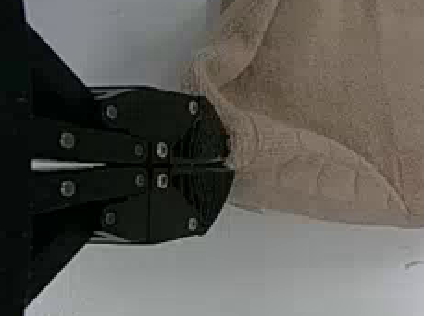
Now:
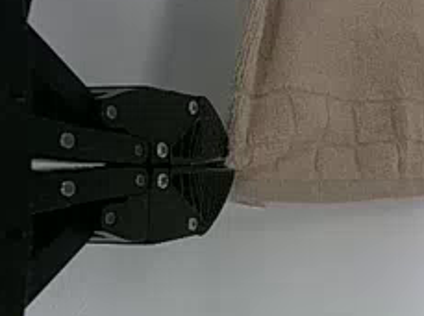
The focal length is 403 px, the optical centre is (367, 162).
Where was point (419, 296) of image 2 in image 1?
[353, 291]
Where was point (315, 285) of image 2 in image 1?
[249, 281]
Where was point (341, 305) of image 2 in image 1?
[274, 300]
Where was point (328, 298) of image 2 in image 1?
[262, 293]
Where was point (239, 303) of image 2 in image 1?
[173, 300]
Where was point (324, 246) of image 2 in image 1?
[259, 245]
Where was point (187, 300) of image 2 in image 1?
[121, 297]
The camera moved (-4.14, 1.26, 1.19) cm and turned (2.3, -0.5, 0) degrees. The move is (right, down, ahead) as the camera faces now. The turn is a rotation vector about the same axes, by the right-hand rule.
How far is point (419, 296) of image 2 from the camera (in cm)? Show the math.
In image 1: (353, 291)
Lens distortion: small
Corrected for the turn = (353, 291) rotated by (-2.3, 0.5, 0) degrees = (356, 309)
Parallax in x = 356 − 419 = -63 px
Pixels from centre = 356 − 367 = -11 px
Depth = (focal length × move right − pixels from centre × move ahead) / parallax = (403 × (-4.14) − (-11) × 1.19) / (-63) = (-1668.42 − (-13.09)) / (-63) = -1655.33 / (-63) = 26.3 cm
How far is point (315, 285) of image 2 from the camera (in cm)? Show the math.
In image 1: (249, 281)
Lens distortion: small
Corrected for the turn = (249, 281) rotated by (-2.3, 0.5, 0) degrees = (251, 298)
Parallax in x = 251 − 315 = -64 px
Pixels from centre = 251 − 367 = -116 px
Depth = (focal length × move right − pixels from centre × move ahead) / parallax = (403 × (-4.14) − (-116) × 1.19) / (-64) = (-1668.42 − (-138.04)) / (-64) = -1530.38 / (-64) = 23.9 cm
